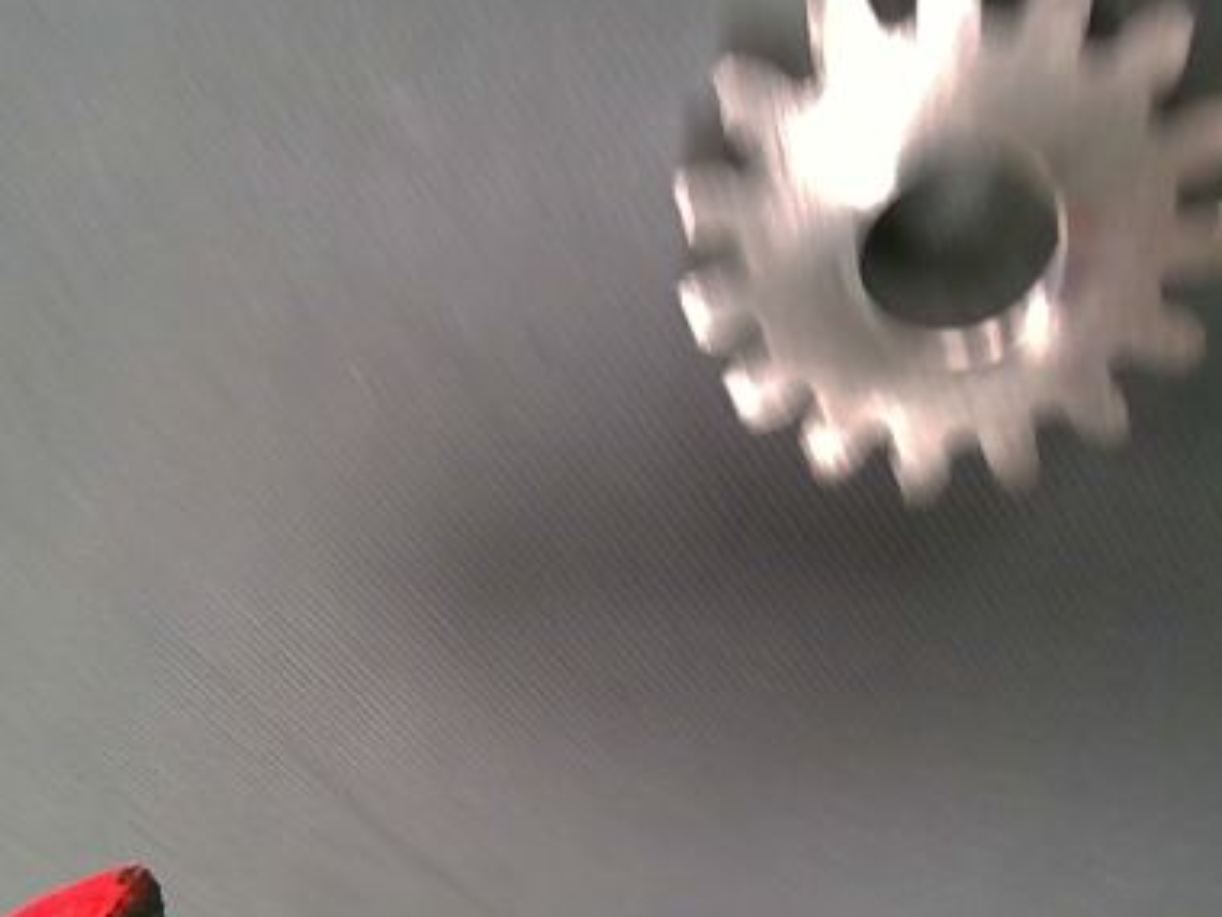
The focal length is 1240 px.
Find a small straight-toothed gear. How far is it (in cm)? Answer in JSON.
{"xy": [969, 82], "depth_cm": 8.7}
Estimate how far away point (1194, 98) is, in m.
0.11
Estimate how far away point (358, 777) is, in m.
0.15
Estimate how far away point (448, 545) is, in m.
0.13
